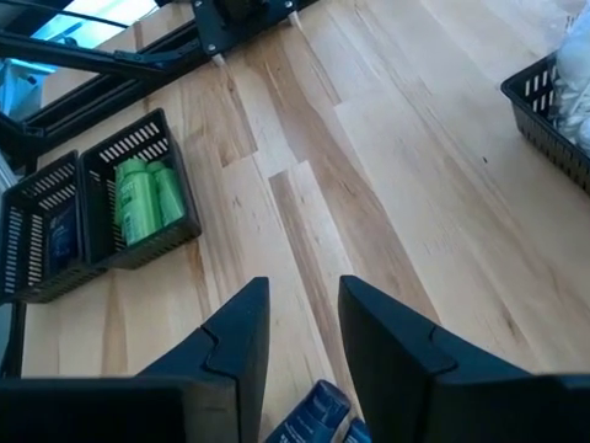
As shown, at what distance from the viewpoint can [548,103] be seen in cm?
32.0

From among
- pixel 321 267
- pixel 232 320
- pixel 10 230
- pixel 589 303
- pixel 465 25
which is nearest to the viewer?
pixel 232 320

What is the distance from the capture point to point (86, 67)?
0.477 m

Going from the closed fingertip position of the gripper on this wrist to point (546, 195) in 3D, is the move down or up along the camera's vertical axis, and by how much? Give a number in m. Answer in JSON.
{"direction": "up", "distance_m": 0.039}

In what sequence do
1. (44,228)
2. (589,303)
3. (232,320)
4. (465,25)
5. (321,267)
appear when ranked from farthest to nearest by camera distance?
(44,228) > (465,25) > (321,267) > (589,303) > (232,320)

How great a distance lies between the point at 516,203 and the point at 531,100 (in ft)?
0.263

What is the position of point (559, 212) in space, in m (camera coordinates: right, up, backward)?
(0.195, 0.007, -0.303)

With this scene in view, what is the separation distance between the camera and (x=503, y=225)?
0.311m

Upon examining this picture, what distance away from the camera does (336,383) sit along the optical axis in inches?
11.80

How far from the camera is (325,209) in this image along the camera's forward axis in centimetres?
36.6

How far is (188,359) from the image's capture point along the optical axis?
6.1 centimetres

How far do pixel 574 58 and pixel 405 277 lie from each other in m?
0.191

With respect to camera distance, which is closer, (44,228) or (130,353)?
(130,353)

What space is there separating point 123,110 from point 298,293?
378 millimetres

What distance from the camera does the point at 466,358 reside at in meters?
0.063

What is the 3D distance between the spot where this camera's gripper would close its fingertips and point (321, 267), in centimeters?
23.6

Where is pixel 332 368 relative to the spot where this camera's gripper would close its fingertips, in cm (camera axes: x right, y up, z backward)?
(2.4, -9.3, -19.5)

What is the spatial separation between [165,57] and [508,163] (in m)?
0.422

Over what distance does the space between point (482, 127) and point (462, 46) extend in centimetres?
10.0

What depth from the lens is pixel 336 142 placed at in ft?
1.298

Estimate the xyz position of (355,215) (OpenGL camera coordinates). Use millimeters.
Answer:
(53, 5, -354)

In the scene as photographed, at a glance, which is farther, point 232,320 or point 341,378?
point 341,378

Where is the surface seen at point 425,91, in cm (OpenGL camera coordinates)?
(12.4, 12.4, -38.7)

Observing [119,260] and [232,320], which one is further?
[119,260]

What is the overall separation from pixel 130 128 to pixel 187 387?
0.446m

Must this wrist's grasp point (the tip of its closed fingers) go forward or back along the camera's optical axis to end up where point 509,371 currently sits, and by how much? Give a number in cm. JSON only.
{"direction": "back", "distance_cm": 4.9}

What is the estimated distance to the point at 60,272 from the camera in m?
0.373
